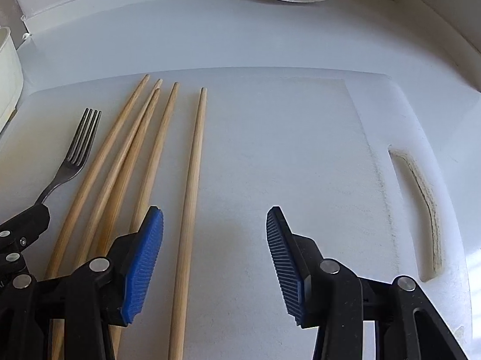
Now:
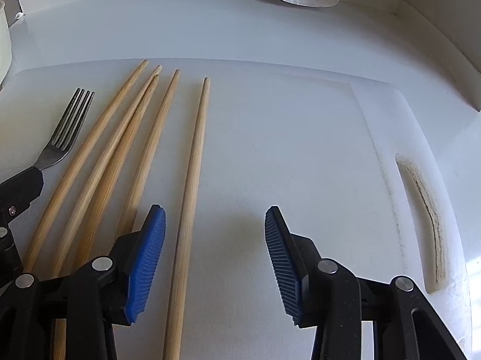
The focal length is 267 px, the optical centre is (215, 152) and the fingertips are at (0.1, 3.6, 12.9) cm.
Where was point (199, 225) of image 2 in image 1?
[199, 226]
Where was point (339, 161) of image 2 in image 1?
[333, 157]
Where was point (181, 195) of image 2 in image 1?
[182, 200]
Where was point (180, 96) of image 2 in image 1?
[180, 107]
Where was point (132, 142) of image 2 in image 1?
[138, 154]
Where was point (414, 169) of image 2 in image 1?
[410, 159]
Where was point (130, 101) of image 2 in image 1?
[134, 116]
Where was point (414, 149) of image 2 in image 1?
[410, 140]
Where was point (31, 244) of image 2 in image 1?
[54, 253]
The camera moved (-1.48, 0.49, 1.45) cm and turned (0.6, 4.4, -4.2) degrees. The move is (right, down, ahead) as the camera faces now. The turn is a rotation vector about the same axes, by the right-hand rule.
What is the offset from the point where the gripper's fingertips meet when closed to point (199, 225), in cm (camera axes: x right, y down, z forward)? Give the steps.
Same point in image 1: (199, 226)
Lens distortion: small
Corrected for the turn = (199, 226) rotated by (-0.6, -4.4, 4.2) degrees = (173, 228)
Shift in x = 173 - 199 = -26 px
Pixels from centre = 173 - 215 = -42 px
Depth = (focal length × move right - pixels from centre × move ahead) / shift = (267 × (-1.48) - (-42) × 1.45) / (-26) = (-395.16 - (-60.9)) / (-26) = -334.26 / (-26) = 12.9 cm
Right of the camera = (x - centre x) × depth / focal length = (199 - 215) × 12.9 / 267 = -0.8 cm
Down from the camera = (y - centre y) × depth / focal length = (225 - 152) × 12.9 / 267 = 3.5 cm
From the fingertips = (right, down, depth) - fingertips = (-0.8, 3.5, 12.9) - (0.1, 3.6, 12.9) = (-0.9, -0.1, 0.0) cm
Would closing now pinch that exact spot? yes
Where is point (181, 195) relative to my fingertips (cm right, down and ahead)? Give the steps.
Same point in image 1: (182, 200)
Lens distortion: small
Corrected for the turn = (182, 200) rotated by (-0.6, -4.4, 4.2) degrees = (157, 200)
Shift in x = 157 - 181 = -24 px
Pixels from centre = 157 - 215 = -58 px
Depth = (focal length × move right - pixels from centre × move ahead) / shift = (267 × (-1.48) - (-58) × 1.45) / (-24) = (-395.16 - (-84.1)) / (-24) = -311.06 / (-24) = 13.0 cm
Right of the camera = (x - centre x) × depth / focal length = (181 - 215) × 13.0 / 267 = -1.7 cm
Down from the camera = (y - centre y) × depth / focal length = (195 - 152) × 13.0 / 267 = 2.1 cm
From the fingertips = (right, down, depth) - fingertips = (-1.7, 2.1, 13.0) - (0.1, 3.6, 12.9) = (-1.8, -1.5, 0.1) cm
Would closing now pinch that exact spot? maybe
